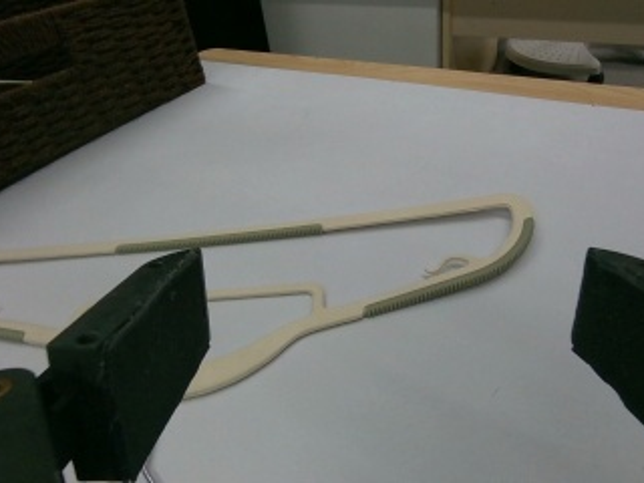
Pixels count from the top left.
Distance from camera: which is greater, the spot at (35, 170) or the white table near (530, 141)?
The spot at (35, 170).
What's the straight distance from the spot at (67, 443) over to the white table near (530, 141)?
35.5 cm.
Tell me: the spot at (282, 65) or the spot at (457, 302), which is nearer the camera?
The spot at (457, 302).
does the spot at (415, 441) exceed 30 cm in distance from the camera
No.
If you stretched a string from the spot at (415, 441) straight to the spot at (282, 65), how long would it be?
53.2 cm.
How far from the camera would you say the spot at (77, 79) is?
43.4 cm.
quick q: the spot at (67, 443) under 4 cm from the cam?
No.
